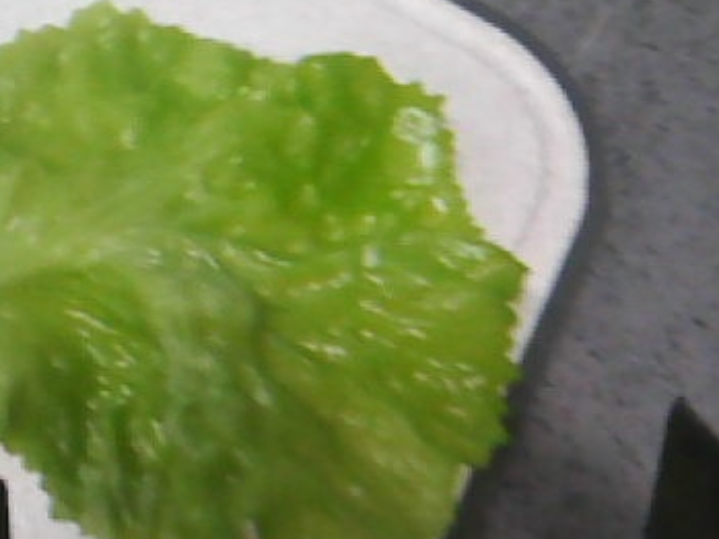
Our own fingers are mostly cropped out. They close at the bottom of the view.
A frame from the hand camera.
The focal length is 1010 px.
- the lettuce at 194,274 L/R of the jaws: Left
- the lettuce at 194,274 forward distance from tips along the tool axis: 0.070 meters
